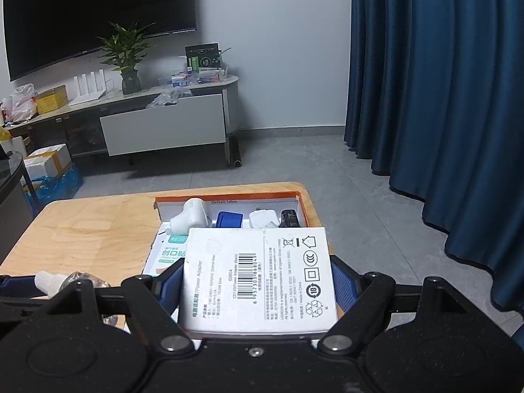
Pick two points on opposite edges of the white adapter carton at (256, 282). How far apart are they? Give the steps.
Actual size ≈ 6.6 cm
Opposite edges: (182, 282), (332, 282)
Apparent size = 332 - 182 = 150 px
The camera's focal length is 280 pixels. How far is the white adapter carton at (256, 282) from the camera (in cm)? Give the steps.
Depth = focal length * actual size / apparent size = 280 * 6.6 / 150 = 12.3 cm
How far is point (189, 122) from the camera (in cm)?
120.0
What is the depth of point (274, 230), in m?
0.135
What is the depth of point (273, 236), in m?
0.133
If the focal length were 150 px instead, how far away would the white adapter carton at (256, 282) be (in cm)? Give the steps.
Depth = focal length * actual size / apparent size = 150 * 6.6 / 150 = 6.6 cm
